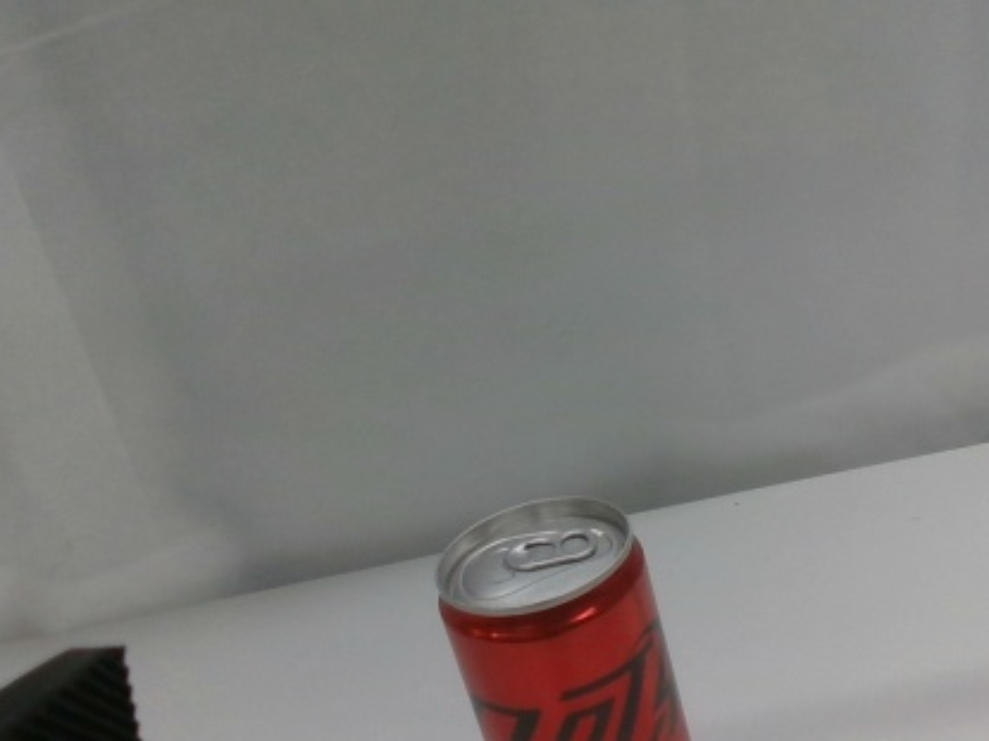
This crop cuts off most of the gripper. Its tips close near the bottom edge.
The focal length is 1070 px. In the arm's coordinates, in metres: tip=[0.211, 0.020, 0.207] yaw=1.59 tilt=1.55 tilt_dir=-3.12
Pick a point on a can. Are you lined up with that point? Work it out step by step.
Can: at (575, 680)
Spot straight below the gripper: below the image
Error right in the image ≈ -0.018 m
Error up in the image ≈ 0.123 m
Image right, in the arm's axes = (cos(yaw), sin(yaw)) = (cos(1.59), sin(1.59)) = (-0.019, 1.000)
Image up, in the arm's axes = (-sin(yaw), cos(yaw)) = (-1.000, -0.019)
Move = error right × image right + error up × image up = -0.018 × (-0.019, 1.000) + 0.123 × (-1.000, -0.019) = (-0.123, -0.020) m
New position = tip + move = (0.211, 0.020) + (-0.123, -0.020) = (0.088, 0.000) m
Distance to move = √((-0.123)² + (-0.020)²) = 0.125 m
Lined up (within 0.02 m)? 0.125 ≥ 0.02, so no
